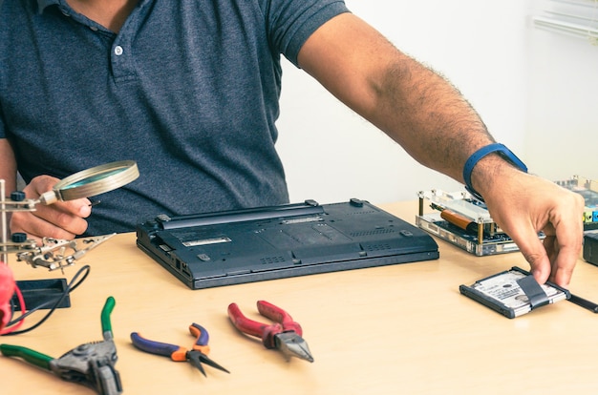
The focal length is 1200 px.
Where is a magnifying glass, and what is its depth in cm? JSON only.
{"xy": [92, 181], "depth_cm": 114.3}
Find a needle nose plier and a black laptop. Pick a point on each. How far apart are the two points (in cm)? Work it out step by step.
Needle nose plier: pixel (180, 351), depth: about 110.9 cm
Black laptop: pixel (280, 241), depth: about 135.2 cm
Gap across the image: about 12.8 cm
Depth gap = 135.2 - 110.9 = 24.3 cm
Distance = sqrt(gap across the image^2 + depth gap^2) = sqrt(12.8^2 + 24.3^2) = 27.5 cm
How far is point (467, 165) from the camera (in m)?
1.37
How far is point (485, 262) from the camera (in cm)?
136.4
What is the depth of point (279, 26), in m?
1.68
